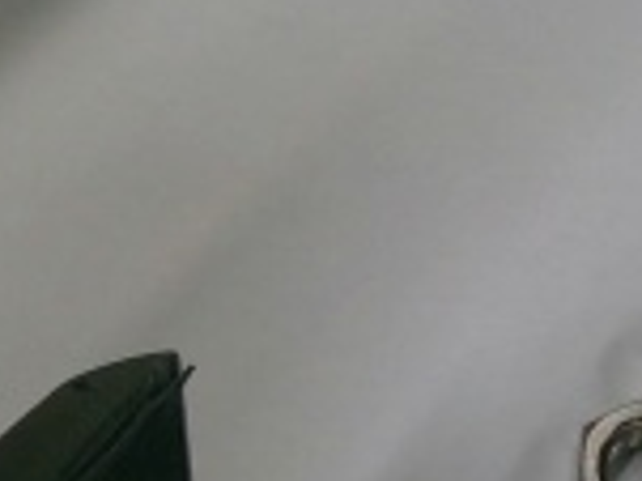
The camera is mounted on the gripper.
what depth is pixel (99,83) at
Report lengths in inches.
About 7.6 inches from the camera.
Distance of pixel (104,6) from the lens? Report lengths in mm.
Approximately 203 millimetres.
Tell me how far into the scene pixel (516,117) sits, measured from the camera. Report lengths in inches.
That's 6.9 inches.
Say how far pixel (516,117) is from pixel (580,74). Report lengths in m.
Roughly 0.016 metres.
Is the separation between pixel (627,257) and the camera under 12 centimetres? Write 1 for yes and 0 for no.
0
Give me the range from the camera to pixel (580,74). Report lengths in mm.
Depth: 178 millimetres.
